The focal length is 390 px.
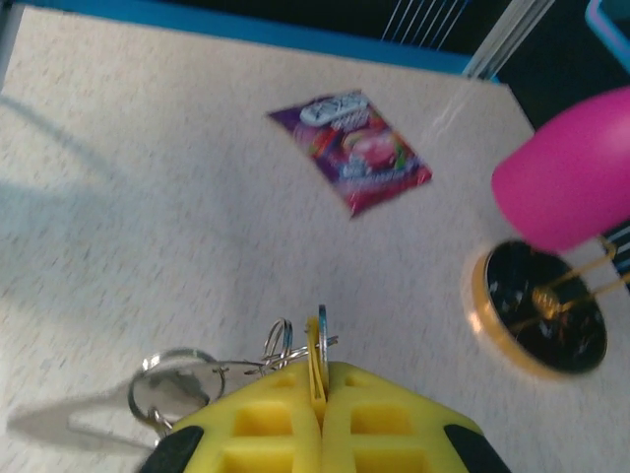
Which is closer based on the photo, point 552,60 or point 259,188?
point 259,188

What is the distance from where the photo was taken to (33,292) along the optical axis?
0.286 metres

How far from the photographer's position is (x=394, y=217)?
43.3 cm

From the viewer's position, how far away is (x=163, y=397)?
0.276m

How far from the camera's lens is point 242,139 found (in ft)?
1.390

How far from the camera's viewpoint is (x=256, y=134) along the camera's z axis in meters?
0.433

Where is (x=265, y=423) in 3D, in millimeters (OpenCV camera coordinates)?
(-10, 34, 72)

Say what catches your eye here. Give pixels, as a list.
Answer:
- keyring [173,385]

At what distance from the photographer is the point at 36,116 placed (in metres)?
0.361

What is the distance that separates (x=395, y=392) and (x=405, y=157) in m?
0.398

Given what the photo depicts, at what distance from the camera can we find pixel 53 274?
11.67 inches

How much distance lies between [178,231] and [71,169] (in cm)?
11.2

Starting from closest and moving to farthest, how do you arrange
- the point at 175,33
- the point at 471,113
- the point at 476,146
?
the point at 175,33, the point at 476,146, the point at 471,113

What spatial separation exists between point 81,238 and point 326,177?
243 mm

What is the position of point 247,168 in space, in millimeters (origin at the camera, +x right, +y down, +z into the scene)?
(-72, -76, 406)

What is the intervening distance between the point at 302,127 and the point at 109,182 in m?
0.205

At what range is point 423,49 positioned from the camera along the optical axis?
65.7 centimetres

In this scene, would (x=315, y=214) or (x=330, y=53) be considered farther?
(x=330, y=53)
